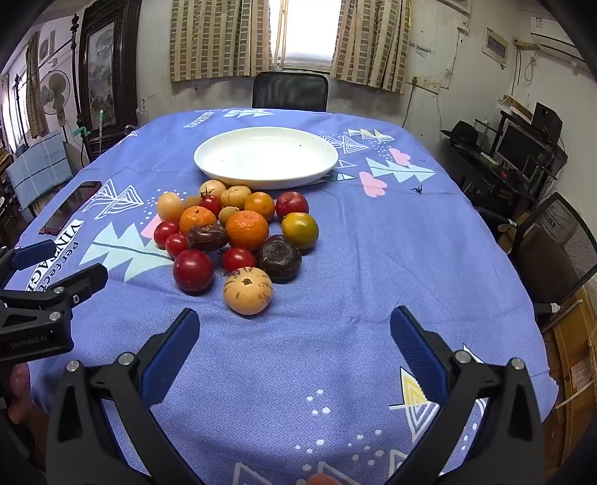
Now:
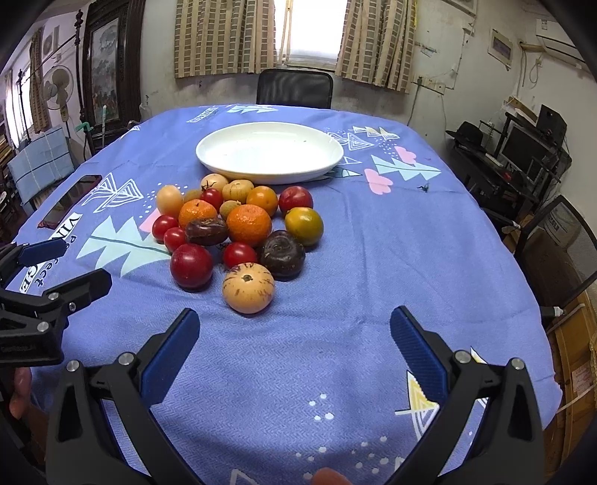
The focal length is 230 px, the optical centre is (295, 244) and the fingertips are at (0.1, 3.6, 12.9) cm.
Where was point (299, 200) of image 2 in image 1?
[295, 205]
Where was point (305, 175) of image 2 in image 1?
[301, 180]
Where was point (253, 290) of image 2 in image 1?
[252, 293]
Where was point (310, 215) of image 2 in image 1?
[306, 220]
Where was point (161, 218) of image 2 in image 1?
[162, 224]
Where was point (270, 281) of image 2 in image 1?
[268, 284]
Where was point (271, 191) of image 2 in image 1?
[268, 197]
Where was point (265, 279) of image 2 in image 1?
[264, 283]
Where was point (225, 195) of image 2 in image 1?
[223, 201]
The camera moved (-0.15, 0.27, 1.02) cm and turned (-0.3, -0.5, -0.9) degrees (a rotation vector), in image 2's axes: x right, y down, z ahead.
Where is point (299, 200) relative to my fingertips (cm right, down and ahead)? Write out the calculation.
Match in image 1: (295, 205)
Lens distortion: small
With the camera's turn undone = (295, 205) rotated by (0.3, 0.5, 0.9) degrees = (298, 204)
Disparity in y = 204 - 200 = 4 px, too small to triangulate
Depth ≈ 25.5 cm
Right of the camera = (x - centre x) * depth / focal length = (299 - 295) * 25.5 / 230 = 0.4 cm
Down from the camera = (y - centre y) * depth / focal length = (200 - 244) * 25.5 / 230 = -4.9 cm
Offset = (right, down, depth) - fingertips = (0.4, -4.9, 25.5) - (0.1, 3.6, 12.9) = (0.3, -8.5, 12.6) cm
If I closed now, would that point be between the fingertips? no
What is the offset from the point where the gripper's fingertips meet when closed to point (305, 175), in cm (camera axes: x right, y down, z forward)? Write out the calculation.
Match in image 1: (301, 180)
Lens distortion: small
With the camera's turn undone = (301, 180) rotated by (0.3, 0.5, 0.9) degrees = (304, 179)
Disparity in y = 179 - 175 = 4 px, too small to triangulate
Depth ≈ 30.4 cm
Right of the camera ≈ 1.3 cm
Down from the camera ≈ -9.4 cm
Offset = (right, down, depth) - fingertips = (1.3, -9.4, 30.4) - (0.1, 3.6, 12.9) = (1.2, -13.0, 17.5) cm
If I closed now, would that point be between the fingertips? no
